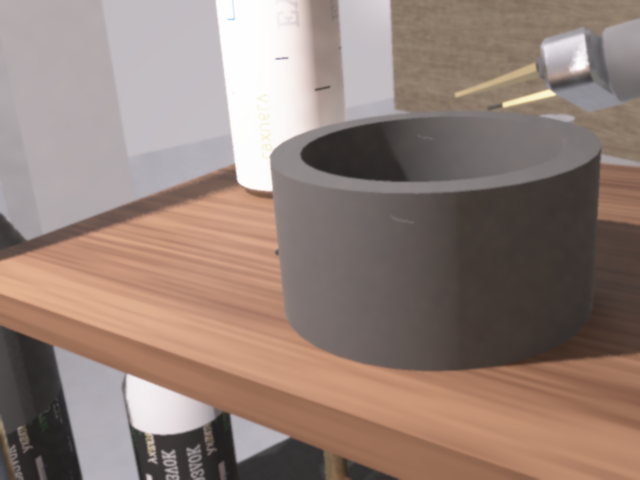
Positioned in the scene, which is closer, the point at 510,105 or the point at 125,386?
the point at 125,386

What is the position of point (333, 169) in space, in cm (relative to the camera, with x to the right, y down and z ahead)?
(0.4, -2.3, 25.3)

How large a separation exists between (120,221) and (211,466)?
18.4 centimetres

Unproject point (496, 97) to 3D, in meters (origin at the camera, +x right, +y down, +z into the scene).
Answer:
(1.118, -0.902, 4.880)

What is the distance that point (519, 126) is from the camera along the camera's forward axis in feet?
0.80

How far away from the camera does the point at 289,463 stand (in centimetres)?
58.5

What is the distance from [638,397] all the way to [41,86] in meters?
2.44

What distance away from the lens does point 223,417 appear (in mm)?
454

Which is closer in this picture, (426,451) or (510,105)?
(426,451)

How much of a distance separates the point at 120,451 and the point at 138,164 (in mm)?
3103

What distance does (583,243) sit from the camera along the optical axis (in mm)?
203

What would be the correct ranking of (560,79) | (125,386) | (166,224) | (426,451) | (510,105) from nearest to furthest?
(426,451), (166,224), (125,386), (560,79), (510,105)

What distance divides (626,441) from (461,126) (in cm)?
12.5

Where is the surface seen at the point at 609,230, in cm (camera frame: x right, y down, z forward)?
(10.6, -0.3, 28.1)

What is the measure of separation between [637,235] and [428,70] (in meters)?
5.31

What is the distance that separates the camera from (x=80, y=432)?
208.7 centimetres

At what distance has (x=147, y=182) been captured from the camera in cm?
443.5

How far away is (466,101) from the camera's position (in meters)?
5.14

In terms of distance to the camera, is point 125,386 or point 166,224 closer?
point 166,224

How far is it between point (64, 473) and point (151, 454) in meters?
0.05

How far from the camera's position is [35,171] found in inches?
95.63

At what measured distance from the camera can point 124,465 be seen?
6.345ft

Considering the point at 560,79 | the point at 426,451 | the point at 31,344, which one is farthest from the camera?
the point at 560,79
